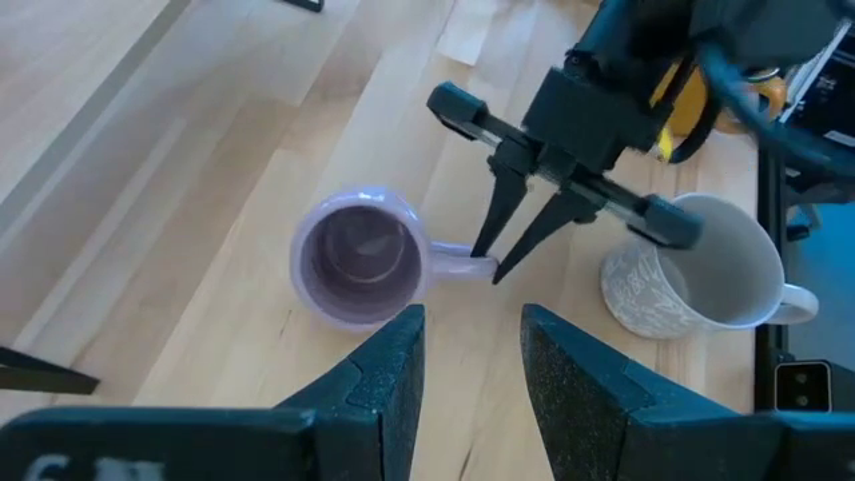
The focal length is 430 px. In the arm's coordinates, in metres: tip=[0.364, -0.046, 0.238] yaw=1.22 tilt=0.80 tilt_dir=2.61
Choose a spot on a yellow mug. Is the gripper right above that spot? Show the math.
Yellow mug: at (690, 102)
Spot straight below the gripper: (387, 405)
Gap right in the image ≈ 0.282 m
Gap up in the image ≈ 0.280 m
Image right, in the arm's axes = (cos(yaw), sin(yaw)) = (cos(1.22), sin(1.22)) = (0.344, 0.939)
Image up, in the arm's axes = (-sin(yaw), cos(yaw)) = (-0.939, 0.344)
Move = gap right · image right + gap up · image up = 0.282 · (0.344, 0.939) + 0.280 · (-0.939, 0.344) = (-0.166, 0.361) m
Goal = tip + move = (0.364, -0.046) + (-0.166, 0.361) = (0.198, 0.315) m
Length of the move = √((-0.166)² + 0.361²) = 0.397 m
Lined up (within 0.02 m)? 0.397 ≥ 0.02, so no
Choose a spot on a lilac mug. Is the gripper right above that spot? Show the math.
Lilac mug: at (369, 262)
Spot straight below the gripper: (387, 405)
Gap right in the image ≈ -0.021 m
Gap up in the image ≈ 0.093 m
Image right, in the arm's axes = (cos(yaw), sin(yaw)) = (cos(1.22), sin(1.22)) = (0.344, 0.939)
Image up, in the arm's axes = (-sin(yaw), cos(yaw)) = (-0.939, 0.344)
Move = gap right · image right + gap up · image up = -0.021 · (0.344, 0.939) + 0.093 · (-0.939, 0.344) = (-0.095, 0.012) m
Goal = tip + move = (0.364, -0.046) + (-0.095, 0.012) = (0.269, -0.034) m
Length of the move = √((-0.095)² + 0.012²) = 0.096 m
Lined up (within 0.02 m)? 0.096 ≥ 0.02, so no
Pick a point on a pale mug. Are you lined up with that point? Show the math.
Pale mug: at (711, 287)
Spot straight below the gripper: (387, 405)
Gap right in the image ≈ 0.265 m
Gap up in the image ≈ 0.092 m
Image right, in the arm's axes = (cos(yaw), sin(yaw)) = (cos(1.22), sin(1.22)) = (0.344, 0.939)
Image up, in the arm's axes = (-sin(yaw), cos(yaw)) = (-0.939, 0.344)
Move = gap right · image right + gap up · image up = 0.265 · (0.344, 0.939) + 0.092 · (-0.939, 0.344) = (0.005, 0.280) m
Goal = tip + move = (0.364, -0.046) + (0.005, 0.280) = (0.369, 0.234) m
Length of the move = √(0.005² + 0.280²) = 0.280 m
Lined up (within 0.02 m)? 0.280 ≥ 0.02, so no
